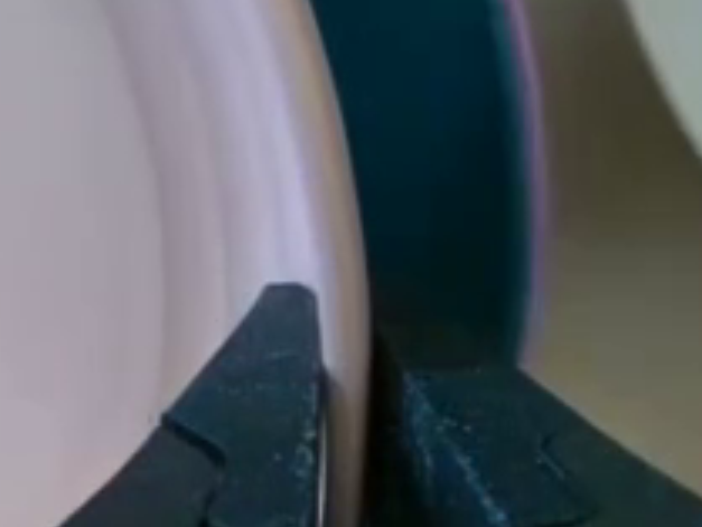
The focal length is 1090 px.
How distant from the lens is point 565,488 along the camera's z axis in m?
0.069

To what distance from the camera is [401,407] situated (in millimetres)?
85

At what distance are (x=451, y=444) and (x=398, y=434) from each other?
1.1cm

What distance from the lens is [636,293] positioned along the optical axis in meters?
0.175

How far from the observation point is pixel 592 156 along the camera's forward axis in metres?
0.171

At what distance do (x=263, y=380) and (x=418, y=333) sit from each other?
0.67 inches

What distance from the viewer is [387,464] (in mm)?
89

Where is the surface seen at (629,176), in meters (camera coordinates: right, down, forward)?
(0.042, -0.014, 0.170)

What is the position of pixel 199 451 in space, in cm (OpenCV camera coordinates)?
(-1.0, 1.2, 7.1)

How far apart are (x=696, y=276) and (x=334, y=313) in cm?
9.7

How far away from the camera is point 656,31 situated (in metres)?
0.130

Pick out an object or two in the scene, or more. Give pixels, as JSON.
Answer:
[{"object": "dark teal plate", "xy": [434, 11]}]

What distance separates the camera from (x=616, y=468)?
0.072m

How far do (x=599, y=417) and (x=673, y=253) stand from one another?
3.0cm

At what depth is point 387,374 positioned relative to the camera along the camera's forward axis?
3.47 inches
